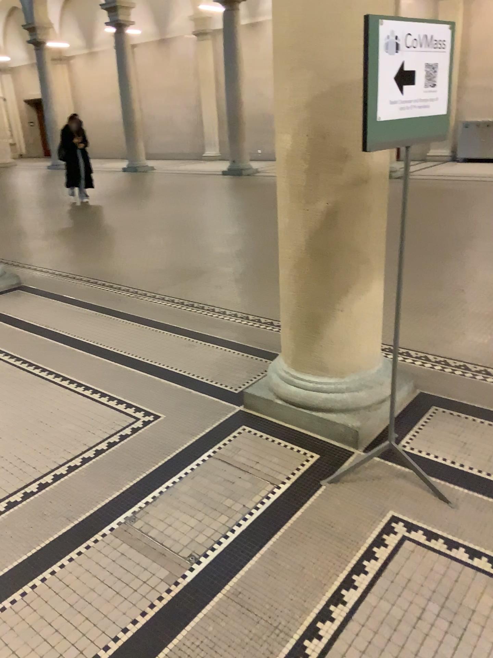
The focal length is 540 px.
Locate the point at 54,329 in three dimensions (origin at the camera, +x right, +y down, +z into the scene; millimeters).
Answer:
(-1543, 58, 4387)

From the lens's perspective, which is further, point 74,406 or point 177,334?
point 177,334

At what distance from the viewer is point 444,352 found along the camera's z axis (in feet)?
11.9

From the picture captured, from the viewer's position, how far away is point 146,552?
2090 mm

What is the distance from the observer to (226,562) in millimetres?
2021

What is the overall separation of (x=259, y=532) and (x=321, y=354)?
0.96 m

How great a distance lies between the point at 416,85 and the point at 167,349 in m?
2.51

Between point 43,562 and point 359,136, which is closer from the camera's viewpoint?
point 43,562

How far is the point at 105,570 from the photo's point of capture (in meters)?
2.02

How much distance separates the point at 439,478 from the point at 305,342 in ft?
2.93

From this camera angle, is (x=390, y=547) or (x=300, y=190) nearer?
(x=390, y=547)

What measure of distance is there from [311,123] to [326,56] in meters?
0.27

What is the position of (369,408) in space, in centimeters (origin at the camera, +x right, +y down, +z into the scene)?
(64, 44, 279)

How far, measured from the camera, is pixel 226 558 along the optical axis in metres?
2.04

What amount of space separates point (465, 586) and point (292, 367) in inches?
51.4

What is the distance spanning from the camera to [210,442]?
2.78m

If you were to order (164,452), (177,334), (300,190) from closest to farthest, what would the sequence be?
(300,190) < (164,452) < (177,334)

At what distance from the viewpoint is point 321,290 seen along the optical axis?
2641 millimetres

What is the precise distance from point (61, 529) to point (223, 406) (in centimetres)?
114

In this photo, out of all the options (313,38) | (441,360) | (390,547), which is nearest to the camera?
(390,547)

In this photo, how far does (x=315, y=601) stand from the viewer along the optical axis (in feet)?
6.01

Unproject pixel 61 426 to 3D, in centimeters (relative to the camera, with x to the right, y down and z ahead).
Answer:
(-101, 58, 301)

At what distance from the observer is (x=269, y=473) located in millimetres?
2516
